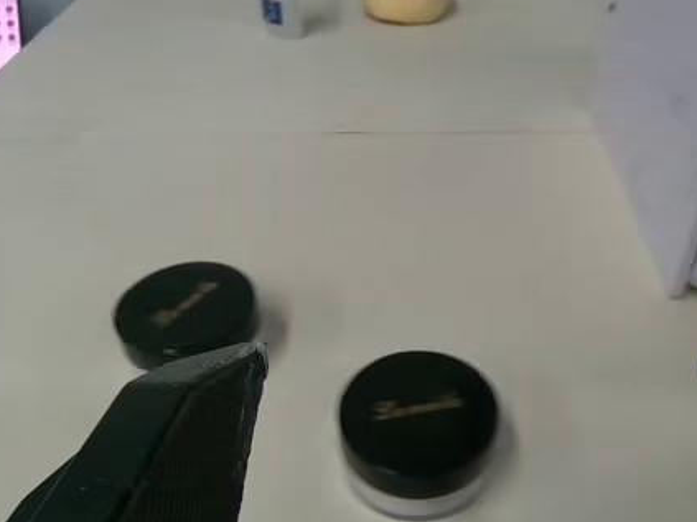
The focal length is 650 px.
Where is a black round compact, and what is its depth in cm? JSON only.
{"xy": [190, 308], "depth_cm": 26.8}
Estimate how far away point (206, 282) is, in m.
0.28
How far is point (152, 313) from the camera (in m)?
0.26
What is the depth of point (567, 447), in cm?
24.2
